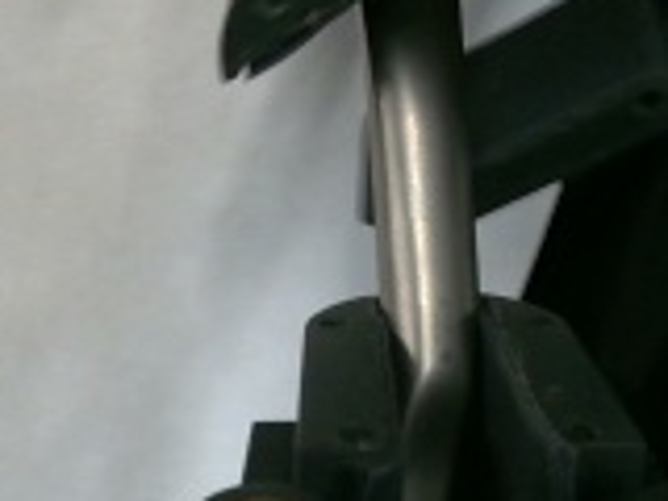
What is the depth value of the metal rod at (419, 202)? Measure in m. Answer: 0.092 m.
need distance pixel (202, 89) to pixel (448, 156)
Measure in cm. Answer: 7.0 cm.
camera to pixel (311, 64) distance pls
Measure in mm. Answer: 158 mm.
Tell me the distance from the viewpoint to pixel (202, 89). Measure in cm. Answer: 15.2 cm.
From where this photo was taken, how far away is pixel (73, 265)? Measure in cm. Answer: 14.3 cm.
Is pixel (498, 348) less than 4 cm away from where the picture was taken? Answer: No.
